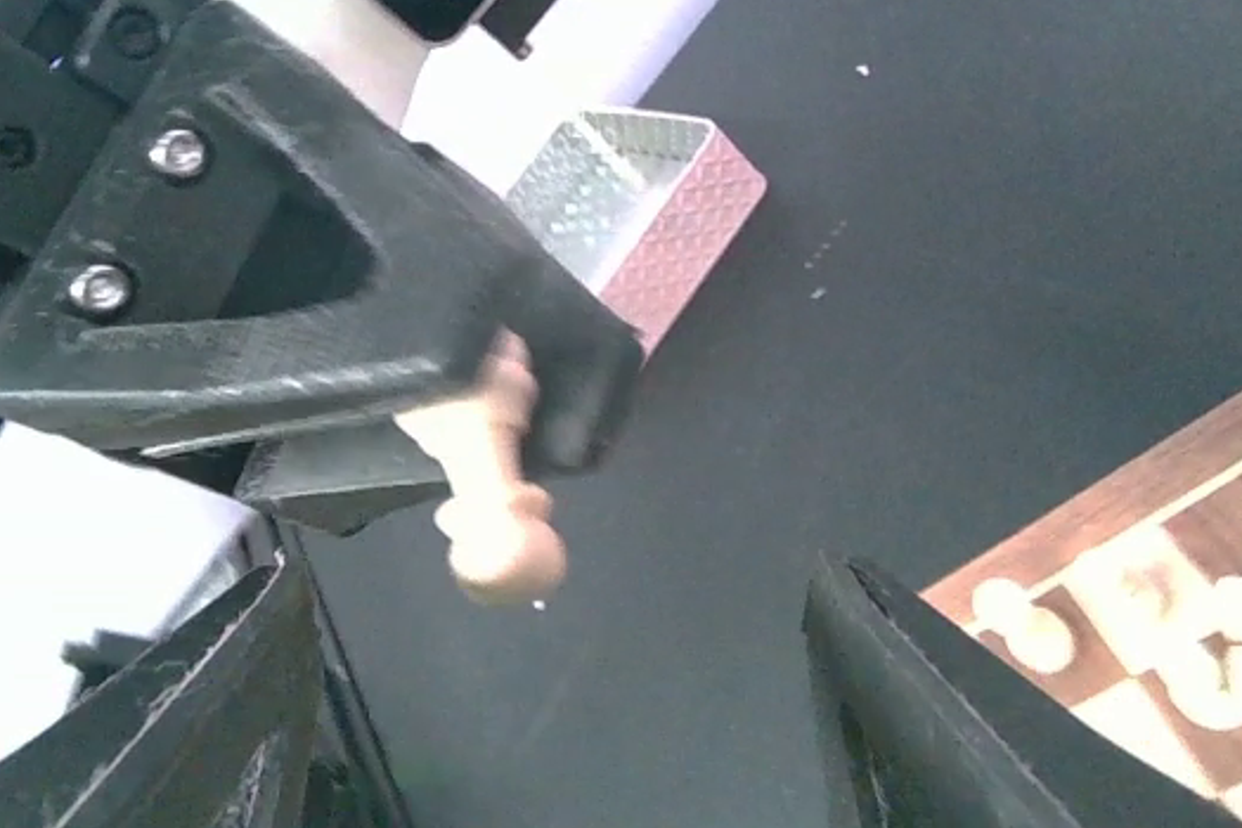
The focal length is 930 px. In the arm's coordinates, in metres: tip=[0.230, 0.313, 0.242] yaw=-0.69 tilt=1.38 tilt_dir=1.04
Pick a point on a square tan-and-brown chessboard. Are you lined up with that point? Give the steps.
Square tan-and-brown chessboard: pixel (1202, 509)
Spot straight below the gripper: (561, 611)
Offset right in the picture ≈ 0.057 m
Offset up in the picture ≈ 0.103 m
Picture right, in the arm's axes = (cos(yaw), sin(yaw)) = (cos(-0.69), sin(-0.69)) = (0.771, -0.637)
Picture up, in the arm's axes = (-sin(yaw), cos(yaw)) = (0.637, 0.771)
Move = offset right * picture right + offset up * picture up = 0.057 * (0.771, -0.637) + 0.103 * (0.637, 0.771) = (0.110, 0.043) m
Target = tip + move = (0.230, 0.313) + (0.110, 0.043) = (0.340, 0.356) m
Distance to move = sqrt(0.110^2 + 0.043^2) = 0.118 m
Lined up (within 0.02 m)? 0.118 >= 0.02, so no
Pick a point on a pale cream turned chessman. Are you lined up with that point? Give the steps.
Pale cream turned chessman: pixel (1035, 635)
Spot straight below the gripper: (561, 611)
Offset right in the picture ≈ 0.006 m
Offset up in the picture ≈ 0.079 m (as if seen from straight overhead; perspective puts the point's pixel below the landing spot)
Picture right, in the arm's axes = (cos(yaw), sin(yaw)) = (cos(-0.69), sin(-0.69)) = (0.771, -0.637)
Picture up, in the arm's axes = (-sin(yaw), cos(yaw)) = (0.637, 0.771)
Move = offset right * picture right + offset up * picture up = 0.006 * (0.771, -0.637) + 0.079 * (0.637, 0.771) = (0.055, 0.057) m
Target = tip + move = (0.230, 0.313) + (0.055, 0.057) = (0.285, 0.370) m
Distance to move = sqrt(0.055^2 + 0.057^2) = 0.079 m
Lined up (within 0.02 m)? 0.079 >= 0.02, so no
